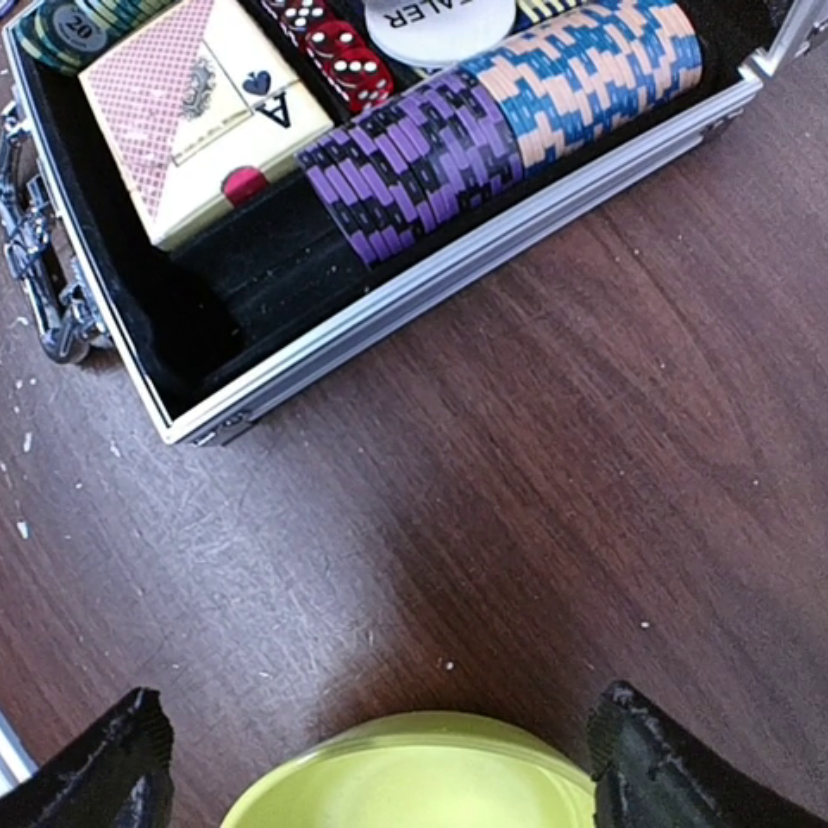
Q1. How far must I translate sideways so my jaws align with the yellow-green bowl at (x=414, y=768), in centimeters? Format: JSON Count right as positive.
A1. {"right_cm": 1.2}

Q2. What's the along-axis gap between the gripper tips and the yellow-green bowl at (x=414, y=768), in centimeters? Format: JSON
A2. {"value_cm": 3.8}

